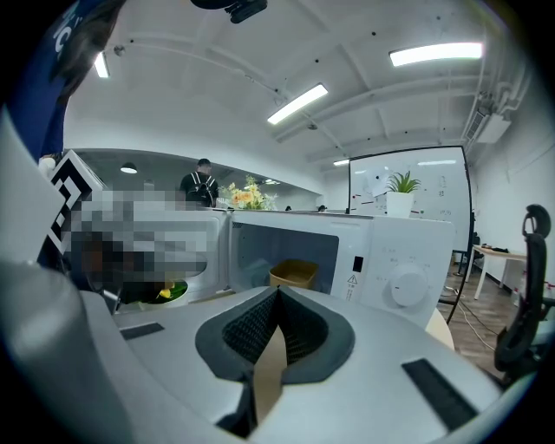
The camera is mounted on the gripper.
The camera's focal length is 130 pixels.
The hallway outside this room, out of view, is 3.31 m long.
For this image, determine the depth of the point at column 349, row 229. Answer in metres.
It's 0.175 m away.
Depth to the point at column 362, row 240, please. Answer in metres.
About 0.163 m.
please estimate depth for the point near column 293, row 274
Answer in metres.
Close to 0.417 m.
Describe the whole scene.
A gripper's dark, textured jaws point toward a white microwave with a round dial and a brown box behind its window. Plants and flowers stand on or behind it, and a person in dark clothes is in the background. The room has white walls, ceiling lights and a whiteboard, and part of the left side is pixelated.
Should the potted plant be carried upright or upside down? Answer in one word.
Upright
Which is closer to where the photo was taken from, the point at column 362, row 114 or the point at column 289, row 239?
That would be the point at column 289, row 239.
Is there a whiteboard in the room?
Yes, there is.
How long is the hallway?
3.31 m
